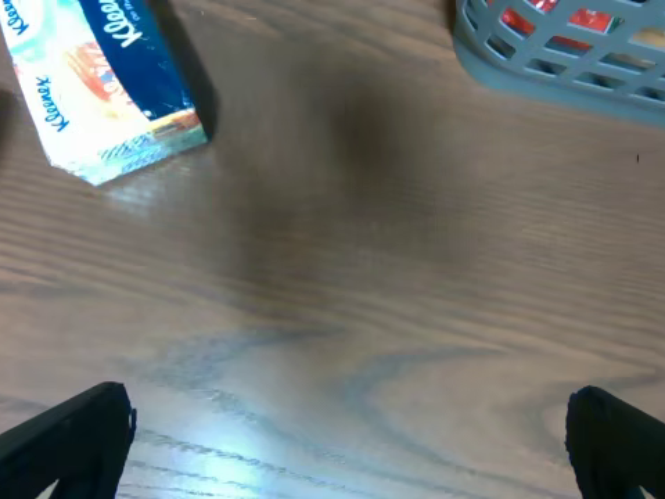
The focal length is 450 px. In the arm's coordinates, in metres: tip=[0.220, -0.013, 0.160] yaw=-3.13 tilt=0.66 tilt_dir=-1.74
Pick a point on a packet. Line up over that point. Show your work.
Packet: at (110, 103)
Going straight down, the gripper lands at: (305, 362)
Gap right in the image ~ -0.102 m
Gap up in the image ~ 0.127 m
Image right, in the arm's axes = (cos(yaw), sin(yaw)) = (cos(-3.13), sin(-3.13)) = (-1.000, -0.012)
Image up, in the arm's axes = (-sin(yaw), cos(yaw)) = (0.012, -1.000)
Move = gap right * image right + gap up * image up = -0.102 * (-1.000, -0.012) + 0.127 * (0.012, -1.000) = (0.104, -0.126) m
New position = tip + move = (0.220, -0.013) + (0.104, -0.126) = (0.324, -0.139) m
Distance to move = sqrt(0.104**2 + (-0.126)**2) = 0.163 m
Lined up to begin with (within 0.02 m)? 0.163 >= 0.02, so no
